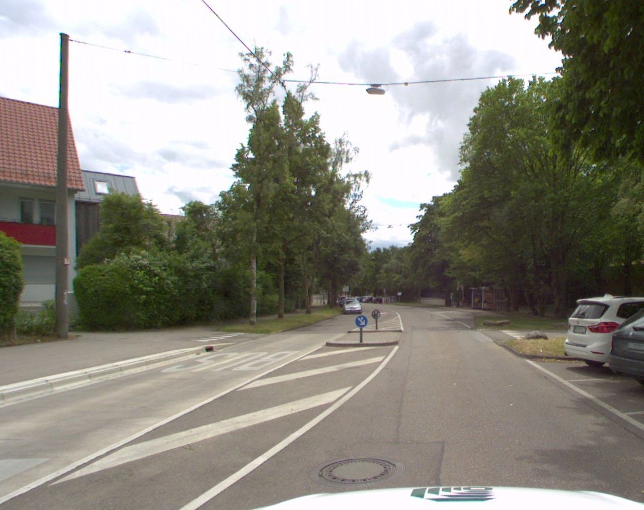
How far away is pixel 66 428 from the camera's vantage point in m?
6.79

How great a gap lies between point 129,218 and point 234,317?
10.3m

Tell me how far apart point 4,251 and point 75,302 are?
6.04 metres

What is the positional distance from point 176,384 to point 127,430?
3.62 m

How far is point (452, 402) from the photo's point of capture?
696 centimetres

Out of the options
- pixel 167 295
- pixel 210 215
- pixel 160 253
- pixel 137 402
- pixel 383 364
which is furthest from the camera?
pixel 210 215

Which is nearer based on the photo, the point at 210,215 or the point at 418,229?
the point at 210,215

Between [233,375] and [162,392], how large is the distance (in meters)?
1.80

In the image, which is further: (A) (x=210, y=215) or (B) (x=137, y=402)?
(A) (x=210, y=215)

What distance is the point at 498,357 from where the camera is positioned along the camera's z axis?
477 inches

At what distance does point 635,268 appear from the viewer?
30731 mm

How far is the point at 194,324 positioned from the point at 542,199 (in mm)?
18373

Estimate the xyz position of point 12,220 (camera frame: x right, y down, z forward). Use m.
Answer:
(-14.10, -1.45, 28.54)

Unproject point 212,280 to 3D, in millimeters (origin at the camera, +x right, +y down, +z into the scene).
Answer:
(-5743, 1498, 30756)

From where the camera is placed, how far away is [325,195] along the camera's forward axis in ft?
99.2

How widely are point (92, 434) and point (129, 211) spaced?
19.6 m

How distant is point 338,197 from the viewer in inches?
1338

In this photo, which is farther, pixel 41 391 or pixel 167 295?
pixel 167 295

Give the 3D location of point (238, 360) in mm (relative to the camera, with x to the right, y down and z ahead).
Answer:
(-1967, 2691, 13624)

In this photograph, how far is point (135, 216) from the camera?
25459mm

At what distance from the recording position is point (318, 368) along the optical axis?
1123 cm

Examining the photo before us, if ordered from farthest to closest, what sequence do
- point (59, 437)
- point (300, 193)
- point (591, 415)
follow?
point (300, 193)
point (59, 437)
point (591, 415)

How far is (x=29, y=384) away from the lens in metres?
9.74
